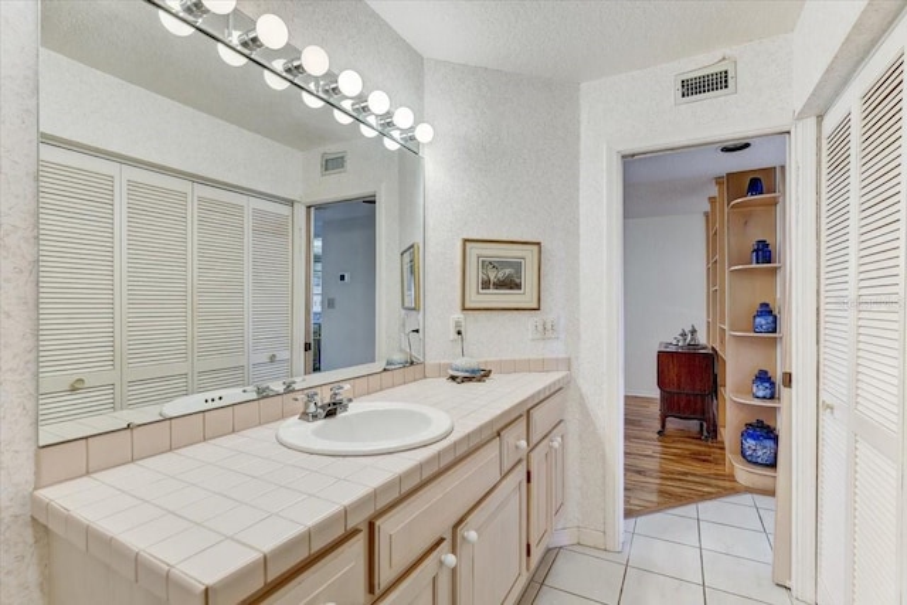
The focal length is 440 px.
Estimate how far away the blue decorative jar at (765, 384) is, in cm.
284.0
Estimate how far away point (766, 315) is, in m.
2.844
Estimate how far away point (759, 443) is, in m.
2.824
